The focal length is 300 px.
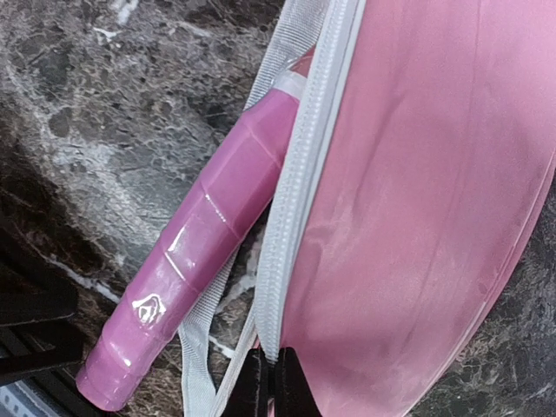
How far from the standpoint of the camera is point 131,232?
129 millimetres

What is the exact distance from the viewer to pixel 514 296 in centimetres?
12.8

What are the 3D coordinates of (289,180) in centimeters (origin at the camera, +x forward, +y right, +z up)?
(8.6, 0.6, 0.8)

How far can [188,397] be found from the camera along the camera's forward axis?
13.8 cm

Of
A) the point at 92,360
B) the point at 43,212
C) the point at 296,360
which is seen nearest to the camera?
the point at 296,360

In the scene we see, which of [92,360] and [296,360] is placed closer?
[296,360]

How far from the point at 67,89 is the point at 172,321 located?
12.5 cm

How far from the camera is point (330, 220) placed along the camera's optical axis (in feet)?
0.365

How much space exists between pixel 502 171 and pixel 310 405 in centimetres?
12.8

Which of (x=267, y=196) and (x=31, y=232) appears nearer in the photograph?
(x=267, y=196)

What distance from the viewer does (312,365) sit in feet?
0.394

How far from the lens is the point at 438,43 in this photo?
0.101m

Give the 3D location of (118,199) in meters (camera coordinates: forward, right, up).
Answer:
(0.127, -0.071, 0.005)

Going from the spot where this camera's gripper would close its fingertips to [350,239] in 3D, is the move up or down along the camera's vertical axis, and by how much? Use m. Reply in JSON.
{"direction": "up", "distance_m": 0.040}

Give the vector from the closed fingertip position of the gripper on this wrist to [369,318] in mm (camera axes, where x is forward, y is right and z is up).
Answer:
(24, 43, 5)

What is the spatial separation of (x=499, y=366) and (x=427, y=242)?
12.2cm

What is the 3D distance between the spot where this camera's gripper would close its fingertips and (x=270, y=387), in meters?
0.013

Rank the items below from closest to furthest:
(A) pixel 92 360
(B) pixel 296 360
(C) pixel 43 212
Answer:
(B) pixel 296 360 < (A) pixel 92 360 < (C) pixel 43 212

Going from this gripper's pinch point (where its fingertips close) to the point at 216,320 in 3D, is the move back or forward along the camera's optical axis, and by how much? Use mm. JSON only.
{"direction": "forward", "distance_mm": 39}

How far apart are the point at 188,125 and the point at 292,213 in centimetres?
6.7

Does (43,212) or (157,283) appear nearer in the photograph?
(157,283)

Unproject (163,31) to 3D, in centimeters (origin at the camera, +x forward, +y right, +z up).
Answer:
(11.6, -5.0, 8.3)

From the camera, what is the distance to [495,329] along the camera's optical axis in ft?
0.430

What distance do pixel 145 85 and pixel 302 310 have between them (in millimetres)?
120

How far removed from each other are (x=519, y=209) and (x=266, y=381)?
0.457 feet

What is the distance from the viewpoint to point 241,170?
0.095m

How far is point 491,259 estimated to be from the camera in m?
0.117
